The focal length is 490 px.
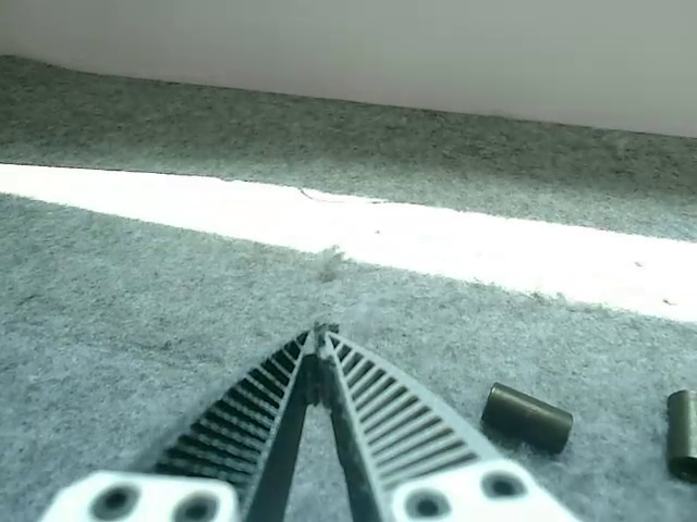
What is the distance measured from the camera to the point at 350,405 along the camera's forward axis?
3.77 inches

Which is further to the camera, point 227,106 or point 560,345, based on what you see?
point 227,106

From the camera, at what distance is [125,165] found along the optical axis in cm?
36.2

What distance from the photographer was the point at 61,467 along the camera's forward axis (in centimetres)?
20.0

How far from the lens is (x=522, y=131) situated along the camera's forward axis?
1.354 feet

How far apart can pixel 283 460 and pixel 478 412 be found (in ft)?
0.496

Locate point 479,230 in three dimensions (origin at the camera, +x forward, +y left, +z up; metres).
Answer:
(0.316, -0.085, 0.021)

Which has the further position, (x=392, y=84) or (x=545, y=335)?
(x=392, y=84)

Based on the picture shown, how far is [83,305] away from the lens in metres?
0.264

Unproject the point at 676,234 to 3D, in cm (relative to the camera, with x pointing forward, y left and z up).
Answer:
(31.8, -21.2, 1.8)

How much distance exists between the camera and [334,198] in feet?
1.109

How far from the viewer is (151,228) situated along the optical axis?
31.0 centimetres

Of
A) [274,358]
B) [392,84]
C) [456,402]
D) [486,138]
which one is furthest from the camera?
[392,84]

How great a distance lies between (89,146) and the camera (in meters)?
0.382

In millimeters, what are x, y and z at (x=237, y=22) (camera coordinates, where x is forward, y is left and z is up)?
(425, 96, 207)

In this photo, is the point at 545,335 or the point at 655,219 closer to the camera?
the point at 545,335

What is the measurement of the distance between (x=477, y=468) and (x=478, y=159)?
334 millimetres

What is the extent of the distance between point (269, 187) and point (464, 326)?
0.170 metres

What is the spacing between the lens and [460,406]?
22.4cm

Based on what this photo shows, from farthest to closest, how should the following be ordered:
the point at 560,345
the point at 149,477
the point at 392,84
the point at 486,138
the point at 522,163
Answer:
the point at 392,84 → the point at 486,138 → the point at 522,163 → the point at 560,345 → the point at 149,477

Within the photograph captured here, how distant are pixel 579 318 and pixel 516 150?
0.567 feet

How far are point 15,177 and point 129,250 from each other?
0.421ft

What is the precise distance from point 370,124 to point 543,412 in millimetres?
284
